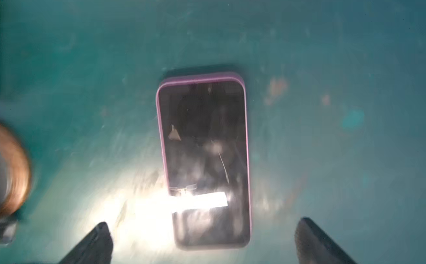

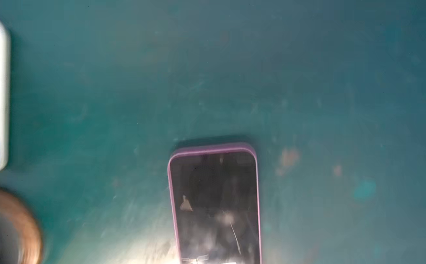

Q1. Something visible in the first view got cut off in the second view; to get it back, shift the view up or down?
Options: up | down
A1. down

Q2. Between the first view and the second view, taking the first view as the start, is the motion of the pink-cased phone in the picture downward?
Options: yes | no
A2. yes

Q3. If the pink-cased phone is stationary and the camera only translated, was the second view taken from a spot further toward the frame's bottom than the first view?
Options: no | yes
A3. no

